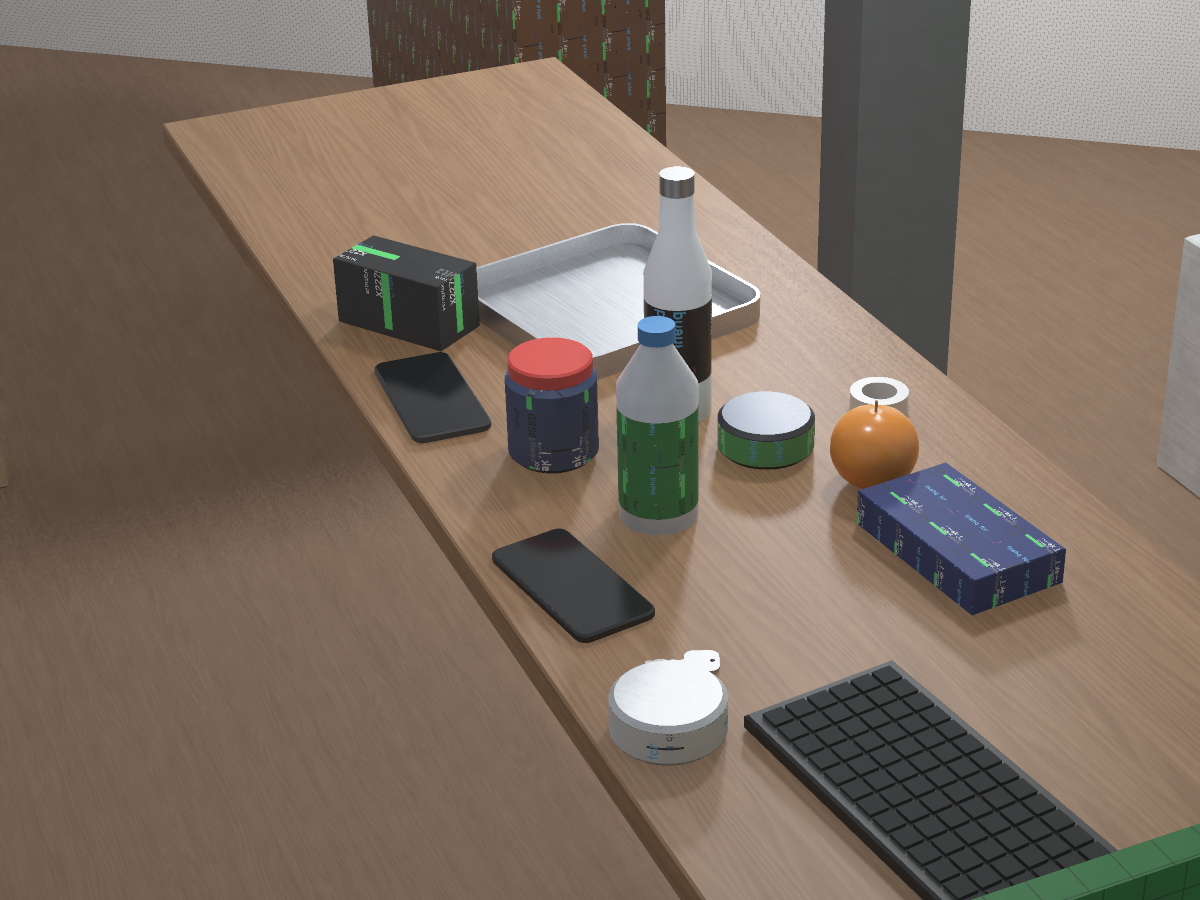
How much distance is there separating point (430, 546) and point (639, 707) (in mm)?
1804

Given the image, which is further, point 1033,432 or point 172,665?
point 1033,432

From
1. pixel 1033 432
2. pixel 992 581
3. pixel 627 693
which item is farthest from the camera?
pixel 1033 432

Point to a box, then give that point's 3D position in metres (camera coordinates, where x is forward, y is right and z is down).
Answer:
(960, 538), at (1.692, 0.284, 0.070)

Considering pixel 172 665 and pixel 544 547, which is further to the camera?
pixel 172 665

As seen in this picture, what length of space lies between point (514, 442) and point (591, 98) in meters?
0.89

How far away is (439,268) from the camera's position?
2059 mm

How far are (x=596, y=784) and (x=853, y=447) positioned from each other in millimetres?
1113

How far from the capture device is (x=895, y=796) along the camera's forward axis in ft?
4.75

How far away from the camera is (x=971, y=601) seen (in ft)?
5.42

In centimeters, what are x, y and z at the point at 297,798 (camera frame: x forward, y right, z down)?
(277.6, -39.1, 45.1)

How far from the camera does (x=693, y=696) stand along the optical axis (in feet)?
4.98

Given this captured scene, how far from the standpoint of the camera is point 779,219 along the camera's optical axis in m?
4.31

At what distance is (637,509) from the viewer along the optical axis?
176.1 cm

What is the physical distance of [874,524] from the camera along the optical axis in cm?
174.9

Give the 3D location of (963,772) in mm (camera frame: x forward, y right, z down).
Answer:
(1467, 248, 220)

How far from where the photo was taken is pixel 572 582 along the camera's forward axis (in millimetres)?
1696

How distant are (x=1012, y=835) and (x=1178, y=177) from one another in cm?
327.2
